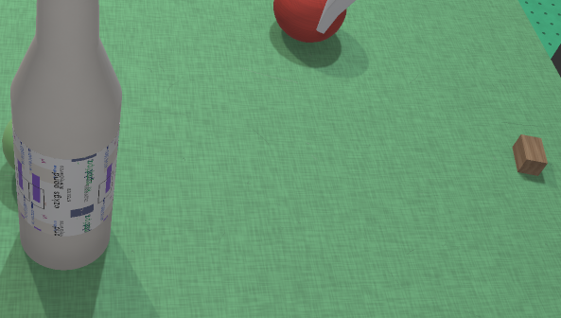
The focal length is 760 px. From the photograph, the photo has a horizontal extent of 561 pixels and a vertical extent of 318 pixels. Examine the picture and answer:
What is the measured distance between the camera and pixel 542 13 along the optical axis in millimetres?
2106

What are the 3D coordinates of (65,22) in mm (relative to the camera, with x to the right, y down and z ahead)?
(-104, -66, 367)

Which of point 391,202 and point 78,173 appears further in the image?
point 391,202

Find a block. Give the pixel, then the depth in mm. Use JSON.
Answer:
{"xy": [529, 155], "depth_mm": 653}

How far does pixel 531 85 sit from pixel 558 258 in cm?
20.9

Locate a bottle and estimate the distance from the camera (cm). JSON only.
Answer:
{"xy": [65, 113], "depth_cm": 39.8}

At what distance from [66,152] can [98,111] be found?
0.031 metres

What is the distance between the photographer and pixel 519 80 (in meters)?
0.749

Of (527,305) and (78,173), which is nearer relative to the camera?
(78,173)

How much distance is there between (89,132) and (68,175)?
0.117 ft

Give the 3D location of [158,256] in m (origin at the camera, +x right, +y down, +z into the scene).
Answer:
(-0.085, 0.068, 0.528)

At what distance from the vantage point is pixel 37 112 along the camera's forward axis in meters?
0.399

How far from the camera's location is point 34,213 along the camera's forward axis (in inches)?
18.24

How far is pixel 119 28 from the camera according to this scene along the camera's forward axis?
671mm

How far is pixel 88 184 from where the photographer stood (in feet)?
1.458

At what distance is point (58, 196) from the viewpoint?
1.460 ft

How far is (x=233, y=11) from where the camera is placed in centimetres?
72.1

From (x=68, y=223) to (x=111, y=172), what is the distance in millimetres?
43
